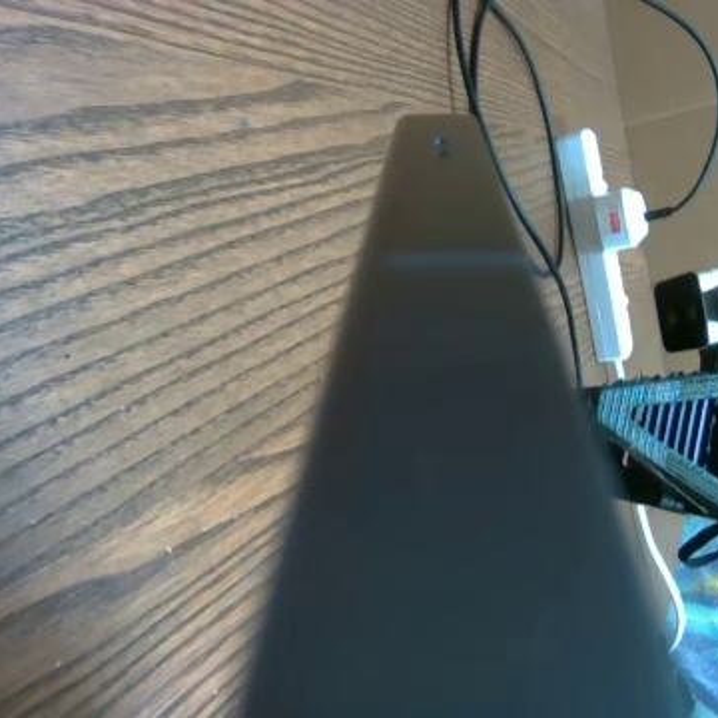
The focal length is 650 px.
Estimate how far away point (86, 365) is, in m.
0.152
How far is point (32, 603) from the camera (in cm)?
13.5
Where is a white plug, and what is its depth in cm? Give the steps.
Position in the image: (609, 210)
Edges: (579, 254), (639, 243)
Size in the image = √((639 - 579)² + (254 - 243)²) = 61 px
True size ≈ 5.2 cm
Depth = focal length × true size / size in the image = 650 × 5.2 / 61 = 55.4 cm
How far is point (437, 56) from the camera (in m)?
0.357
